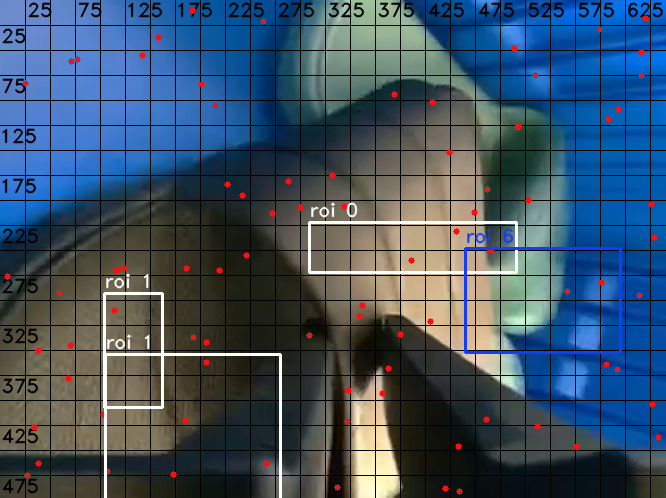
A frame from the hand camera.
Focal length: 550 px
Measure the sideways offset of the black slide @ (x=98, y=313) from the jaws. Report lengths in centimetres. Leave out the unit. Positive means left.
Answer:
7.0
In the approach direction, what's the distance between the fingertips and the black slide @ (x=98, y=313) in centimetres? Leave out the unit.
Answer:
4.2
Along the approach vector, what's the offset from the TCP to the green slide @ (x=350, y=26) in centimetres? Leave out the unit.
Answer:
15.4
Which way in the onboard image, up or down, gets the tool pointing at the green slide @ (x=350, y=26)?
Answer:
up
